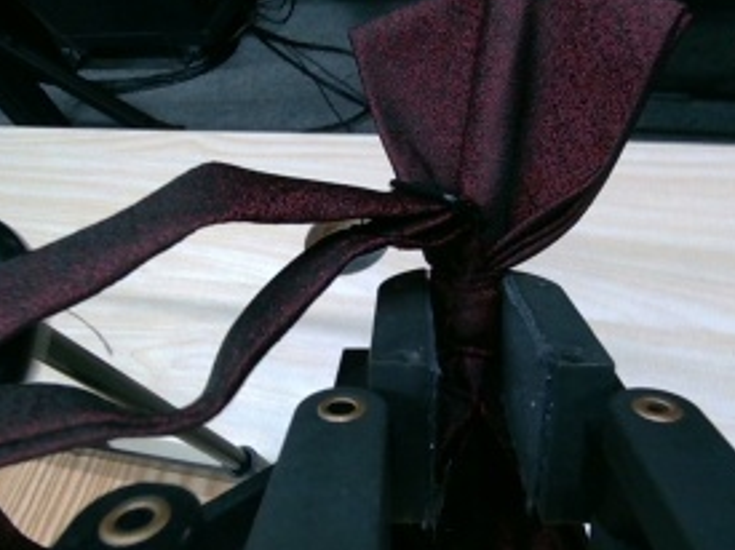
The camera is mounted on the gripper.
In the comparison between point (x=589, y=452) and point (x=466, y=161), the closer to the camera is point (x=589, y=452).
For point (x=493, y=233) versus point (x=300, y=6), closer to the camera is point (x=493, y=233).
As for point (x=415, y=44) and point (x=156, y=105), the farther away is point (x=156, y=105).
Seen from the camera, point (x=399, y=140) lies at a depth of 98 millimeters.
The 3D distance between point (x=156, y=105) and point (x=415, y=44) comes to 1606 millimeters.
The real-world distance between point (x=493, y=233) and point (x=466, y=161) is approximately 12 millimeters.
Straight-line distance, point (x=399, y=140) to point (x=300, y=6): 1740 millimeters.
